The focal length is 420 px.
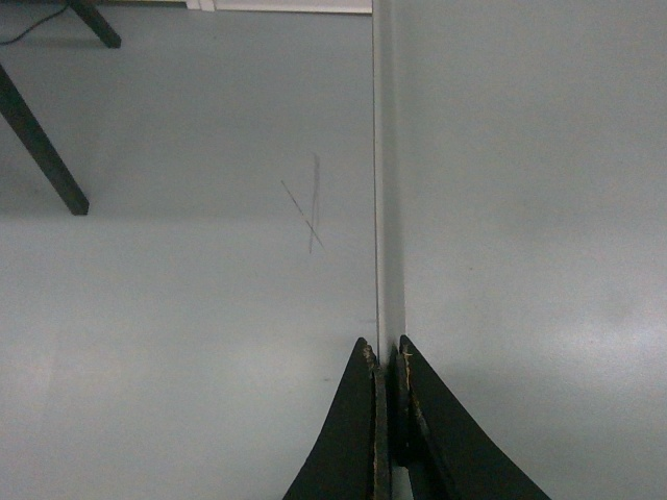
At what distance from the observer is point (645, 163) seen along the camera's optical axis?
12.9 centimetres

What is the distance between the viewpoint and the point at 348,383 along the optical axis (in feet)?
0.255

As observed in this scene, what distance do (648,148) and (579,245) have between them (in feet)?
0.140

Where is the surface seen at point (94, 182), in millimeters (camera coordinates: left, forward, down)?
(633, 1072, -191)

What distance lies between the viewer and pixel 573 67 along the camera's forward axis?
0.459 feet

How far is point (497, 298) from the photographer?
0.113 meters

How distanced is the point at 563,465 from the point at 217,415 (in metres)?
0.892

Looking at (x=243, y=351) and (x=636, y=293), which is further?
(x=243, y=351)

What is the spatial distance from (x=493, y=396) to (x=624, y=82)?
0.369ft

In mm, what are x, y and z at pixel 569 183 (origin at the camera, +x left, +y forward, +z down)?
(-70, 128, -22)

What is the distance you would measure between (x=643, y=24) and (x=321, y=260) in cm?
89.7

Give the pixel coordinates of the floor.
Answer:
(189, 260)

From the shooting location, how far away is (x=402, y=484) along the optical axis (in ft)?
0.282

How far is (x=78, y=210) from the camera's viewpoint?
3.391 feet

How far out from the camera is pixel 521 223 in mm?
122

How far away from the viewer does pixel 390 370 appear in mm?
91

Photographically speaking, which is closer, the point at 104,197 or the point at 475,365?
the point at 475,365

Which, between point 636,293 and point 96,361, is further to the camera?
point 96,361
